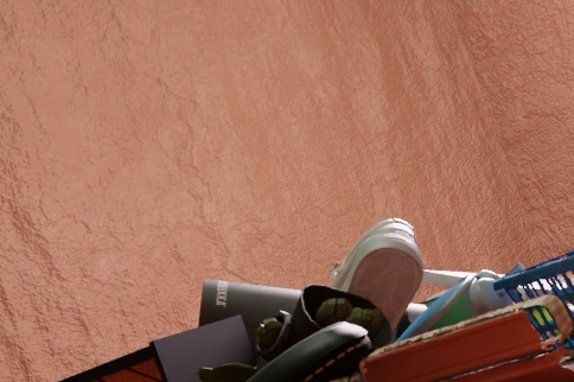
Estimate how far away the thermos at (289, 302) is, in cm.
113.9
